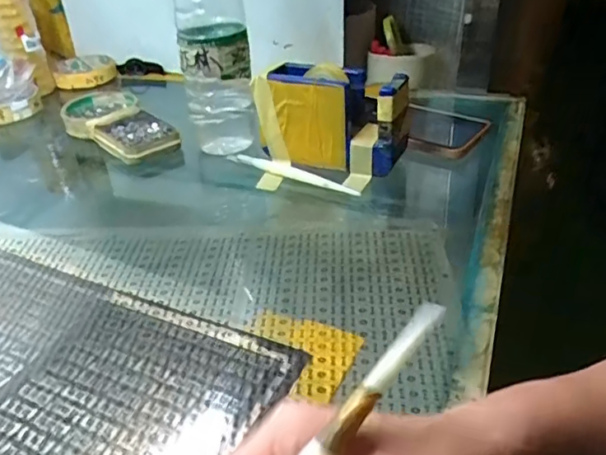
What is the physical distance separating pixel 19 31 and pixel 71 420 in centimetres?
60.6

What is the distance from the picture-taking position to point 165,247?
42.3 cm

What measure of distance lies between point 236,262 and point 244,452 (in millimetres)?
219

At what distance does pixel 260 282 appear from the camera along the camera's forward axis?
0.379m

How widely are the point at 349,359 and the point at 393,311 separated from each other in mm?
48

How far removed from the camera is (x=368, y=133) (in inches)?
19.81

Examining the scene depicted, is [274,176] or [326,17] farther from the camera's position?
[326,17]

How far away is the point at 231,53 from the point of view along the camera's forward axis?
0.516 m

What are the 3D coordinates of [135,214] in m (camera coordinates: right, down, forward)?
(-0.291, -0.022, 0.983)

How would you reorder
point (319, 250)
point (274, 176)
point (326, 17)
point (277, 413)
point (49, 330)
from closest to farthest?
point (277, 413) < point (49, 330) < point (319, 250) < point (274, 176) < point (326, 17)

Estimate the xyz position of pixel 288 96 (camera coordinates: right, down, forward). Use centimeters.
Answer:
(-1.3, -11.7, 50.4)

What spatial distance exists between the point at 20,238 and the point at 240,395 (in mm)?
253

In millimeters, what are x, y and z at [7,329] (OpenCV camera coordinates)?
(-186, 64, 357)

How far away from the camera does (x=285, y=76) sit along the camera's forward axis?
1.672ft

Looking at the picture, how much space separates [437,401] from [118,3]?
0.677 metres

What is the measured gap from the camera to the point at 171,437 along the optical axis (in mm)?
277

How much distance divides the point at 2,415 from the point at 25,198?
576mm

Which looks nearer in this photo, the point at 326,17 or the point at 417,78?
the point at 326,17

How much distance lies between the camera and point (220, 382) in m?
0.305

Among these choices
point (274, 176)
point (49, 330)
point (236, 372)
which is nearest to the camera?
point (236, 372)

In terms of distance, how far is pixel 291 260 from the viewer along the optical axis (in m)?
0.400

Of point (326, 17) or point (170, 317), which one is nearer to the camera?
point (170, 317)

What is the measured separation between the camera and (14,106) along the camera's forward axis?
682 millimetres
